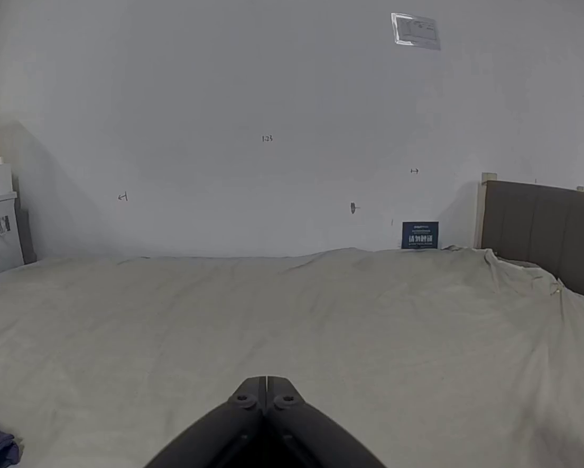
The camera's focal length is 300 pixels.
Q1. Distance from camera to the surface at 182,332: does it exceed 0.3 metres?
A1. yep

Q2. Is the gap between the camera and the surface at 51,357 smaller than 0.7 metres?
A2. yep

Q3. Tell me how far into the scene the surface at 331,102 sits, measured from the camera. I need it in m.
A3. 1.107 metres

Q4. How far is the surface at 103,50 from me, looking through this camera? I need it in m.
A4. 1.002 metres

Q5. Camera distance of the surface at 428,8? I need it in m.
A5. 1.023 metres

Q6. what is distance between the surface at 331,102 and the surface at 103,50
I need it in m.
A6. 1.035 metres

